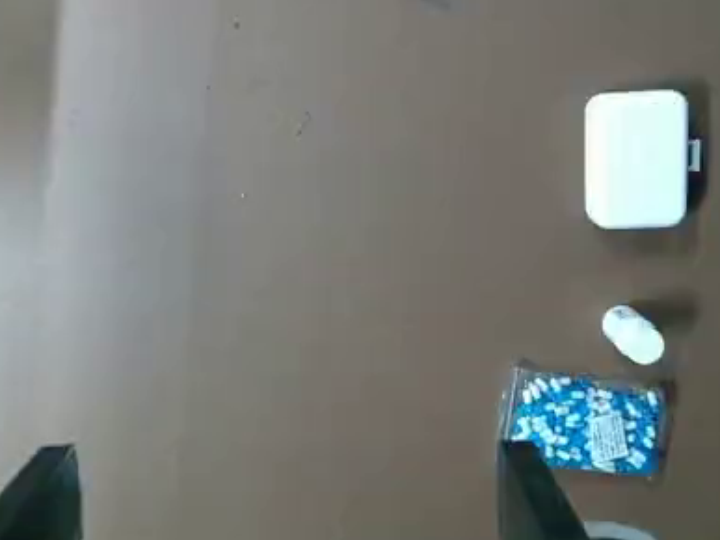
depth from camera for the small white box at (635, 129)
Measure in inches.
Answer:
Around 22.1 in.
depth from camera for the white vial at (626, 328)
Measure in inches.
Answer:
Around 22.9 in.
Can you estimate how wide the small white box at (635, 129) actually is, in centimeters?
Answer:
Around 7.6 cm.
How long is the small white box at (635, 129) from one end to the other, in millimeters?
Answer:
Around 107 mm.
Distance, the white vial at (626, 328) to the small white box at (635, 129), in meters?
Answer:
Around 0.161 m.
